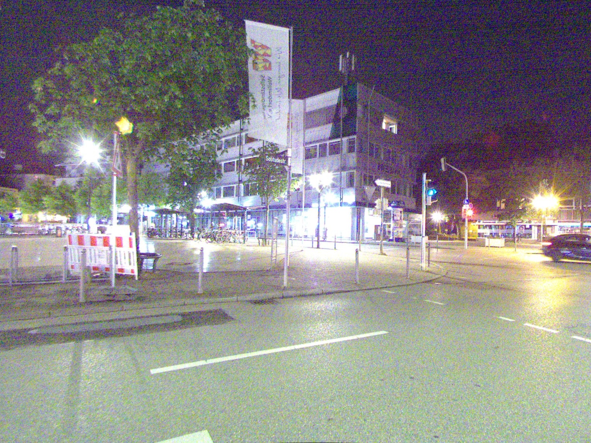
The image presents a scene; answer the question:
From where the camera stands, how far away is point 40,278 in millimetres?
8530

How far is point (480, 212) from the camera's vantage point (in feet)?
171

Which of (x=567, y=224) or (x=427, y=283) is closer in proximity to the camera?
(x=427, y=283)

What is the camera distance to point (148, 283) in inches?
323

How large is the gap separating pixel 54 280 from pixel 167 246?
10658 mm

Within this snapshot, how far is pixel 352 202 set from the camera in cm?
3753

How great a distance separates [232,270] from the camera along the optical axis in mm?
10589

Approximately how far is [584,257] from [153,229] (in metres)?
32.6

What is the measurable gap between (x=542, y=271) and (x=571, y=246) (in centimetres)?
743

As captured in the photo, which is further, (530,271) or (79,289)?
(530,271)

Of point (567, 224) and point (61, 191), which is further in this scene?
point (61, 191)

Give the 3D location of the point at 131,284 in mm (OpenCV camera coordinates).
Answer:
(-3603, 1339, 8258)

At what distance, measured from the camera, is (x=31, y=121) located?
25.1 ft

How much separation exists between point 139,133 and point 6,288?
4.09 metres

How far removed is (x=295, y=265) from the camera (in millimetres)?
12103

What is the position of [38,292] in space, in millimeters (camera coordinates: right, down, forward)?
(-4827, 1296, 7196)

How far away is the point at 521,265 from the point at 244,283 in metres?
12.0

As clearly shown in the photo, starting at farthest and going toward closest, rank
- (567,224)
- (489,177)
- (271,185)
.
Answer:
(489,177) → (567,224) → (271,185)

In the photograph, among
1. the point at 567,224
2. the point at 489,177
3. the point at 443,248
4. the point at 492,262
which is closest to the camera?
the point at 492,262

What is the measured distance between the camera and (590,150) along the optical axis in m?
36.7

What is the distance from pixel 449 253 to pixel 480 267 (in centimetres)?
667

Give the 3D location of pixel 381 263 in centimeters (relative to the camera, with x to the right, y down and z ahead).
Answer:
(324, 153, 1349)

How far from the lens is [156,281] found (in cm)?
852
